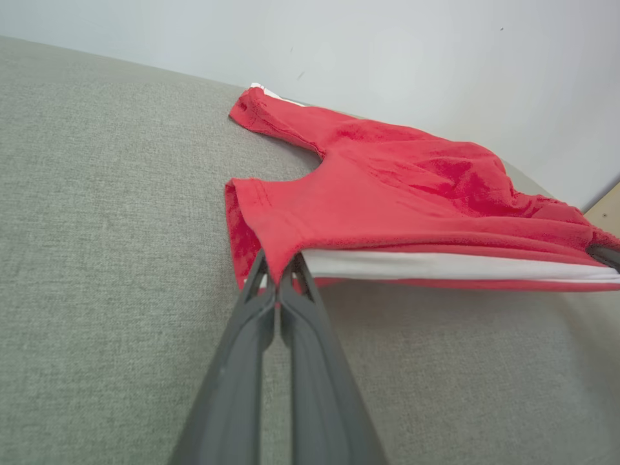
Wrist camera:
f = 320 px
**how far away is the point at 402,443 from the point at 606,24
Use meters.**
about 0.999 meters

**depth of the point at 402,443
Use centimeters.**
about 15.2 centimeters

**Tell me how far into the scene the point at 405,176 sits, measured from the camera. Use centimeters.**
about 30.4 centimeters

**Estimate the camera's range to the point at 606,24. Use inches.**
about 28.4 inches

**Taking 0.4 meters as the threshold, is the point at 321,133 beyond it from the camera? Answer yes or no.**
no

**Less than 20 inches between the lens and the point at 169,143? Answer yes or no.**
yes

